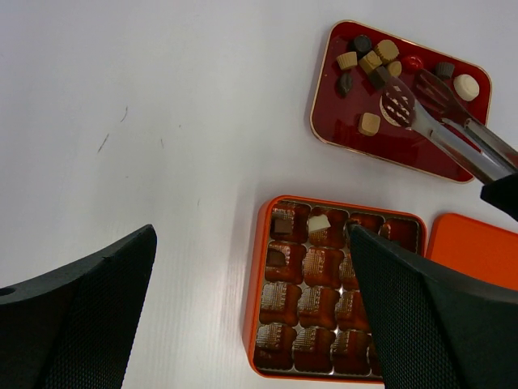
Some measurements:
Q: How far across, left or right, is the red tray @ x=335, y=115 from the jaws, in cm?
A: Something like 10.1 centimetres to the right.
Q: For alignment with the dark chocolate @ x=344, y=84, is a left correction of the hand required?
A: No
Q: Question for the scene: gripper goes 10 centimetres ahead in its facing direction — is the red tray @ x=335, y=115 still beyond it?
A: Yes
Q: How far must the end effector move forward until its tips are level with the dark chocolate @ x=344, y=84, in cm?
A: 28.0 centimetres.
